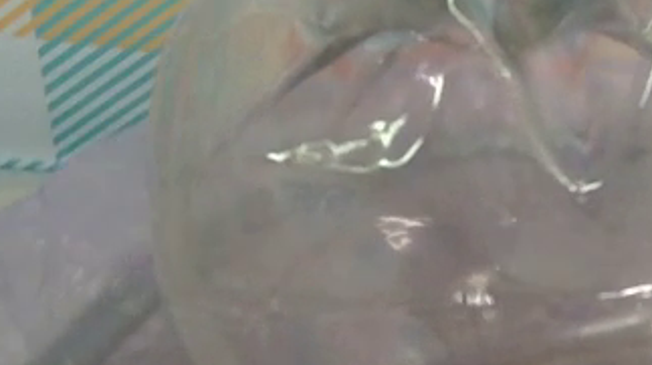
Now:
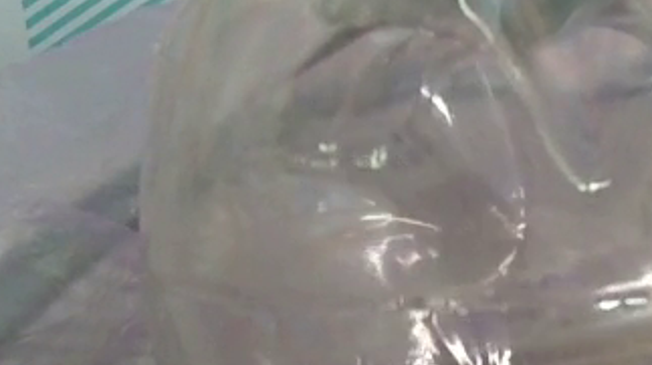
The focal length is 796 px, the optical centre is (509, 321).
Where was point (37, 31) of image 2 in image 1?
[55, 96]
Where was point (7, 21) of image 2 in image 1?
[28, 88]
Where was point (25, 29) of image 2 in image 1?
[44, 95]
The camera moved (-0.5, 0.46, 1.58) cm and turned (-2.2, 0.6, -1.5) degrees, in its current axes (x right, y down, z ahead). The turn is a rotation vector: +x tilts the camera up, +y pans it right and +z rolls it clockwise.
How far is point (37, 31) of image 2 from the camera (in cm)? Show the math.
In image 1: (55, 96)
Lens distortion: too large to triangulate
Depth ≈ 43.1 cm
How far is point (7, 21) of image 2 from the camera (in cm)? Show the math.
In image 1: (28, 88)
Lens distortion: too large to triangulate
Depth ≈ 42.3 cm
